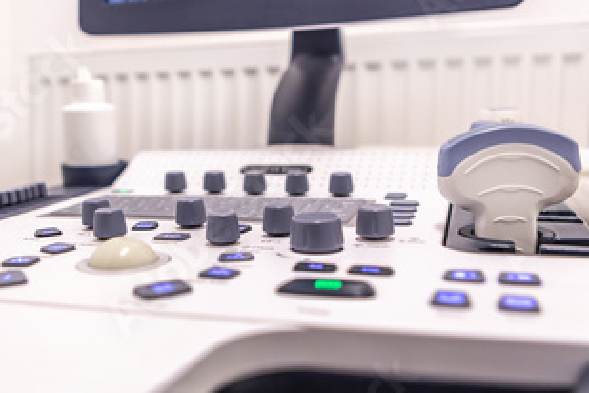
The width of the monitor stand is 2.4 inches.
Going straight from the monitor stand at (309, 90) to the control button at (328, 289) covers 17.9 inches.
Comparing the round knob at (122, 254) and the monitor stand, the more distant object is the monitor stand.
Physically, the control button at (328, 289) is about 2.2 inches in length.
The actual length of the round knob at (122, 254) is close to 1.7 inches.
